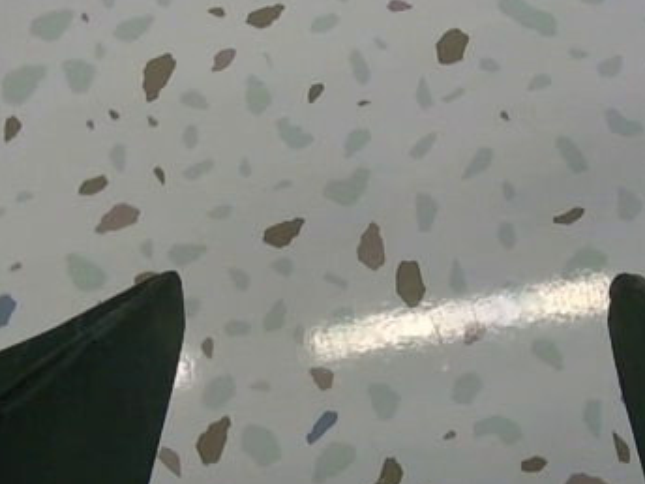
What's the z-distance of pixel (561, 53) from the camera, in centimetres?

32.7 cm or so.

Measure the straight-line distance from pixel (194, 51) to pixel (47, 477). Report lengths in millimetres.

Around 286 mm.

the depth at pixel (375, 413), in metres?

Close to 0.310 m.

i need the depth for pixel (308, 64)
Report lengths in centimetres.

Maybe 34.6 cm.

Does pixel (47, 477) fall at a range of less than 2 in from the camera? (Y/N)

N.

